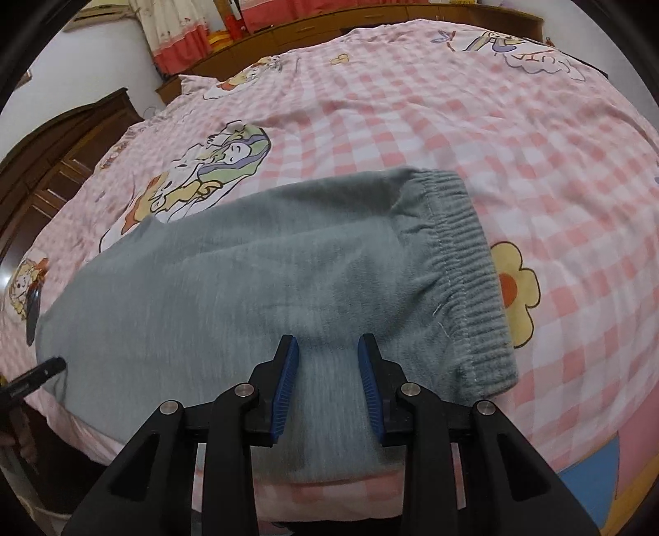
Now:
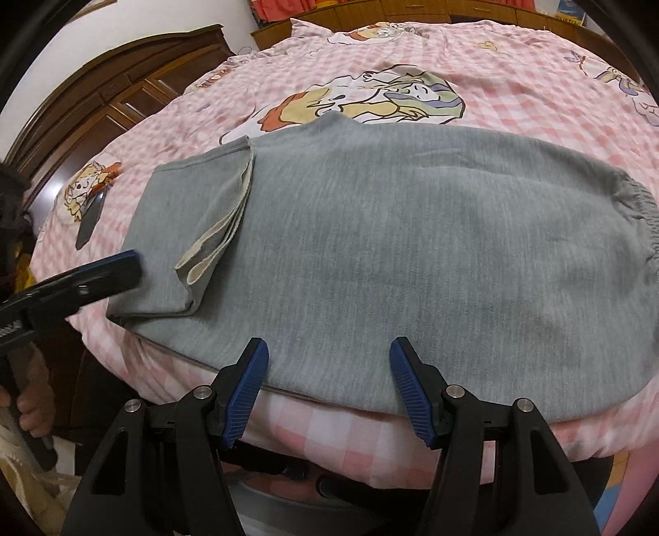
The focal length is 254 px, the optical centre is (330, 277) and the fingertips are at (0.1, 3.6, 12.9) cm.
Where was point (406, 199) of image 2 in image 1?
[159, 298]
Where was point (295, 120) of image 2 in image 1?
[140, 217]
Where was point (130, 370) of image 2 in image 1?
[75, 436]
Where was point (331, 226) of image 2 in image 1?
[127, 329]
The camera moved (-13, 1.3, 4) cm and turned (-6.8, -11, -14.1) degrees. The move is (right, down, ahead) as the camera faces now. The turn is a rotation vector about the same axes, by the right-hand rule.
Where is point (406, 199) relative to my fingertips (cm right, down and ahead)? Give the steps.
In image 1: (159, 298)
Lens distortion: too large to triangulate
Depth ≈ 13.0 cm
Right of the camera ≈ 4.2 cm
Down from the camera ≈ -4.2 cm
Offset = (right, down, depth) − fingertips = (4.2, -4.2, 13.0) − (0.1, 3.6, 12.9) = (4.1, -7.8, 0.1) cm
Between the fingers? no
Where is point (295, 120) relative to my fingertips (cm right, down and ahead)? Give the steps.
In image 1: (140, 217)
Lens distortion: too large to triangulate
Depth ≈ 24.8 cm
Right of the camera ≈ -4.0 cm
Down from the camera ≈ -17.9 cm
Offset = (right, down, depth) − fingertips = (-4.0, -17.9, 24.8) − (0.1, 3.6, 12.9) = (-4.1, -21.5, 11.9) cm
Between the fingers? no
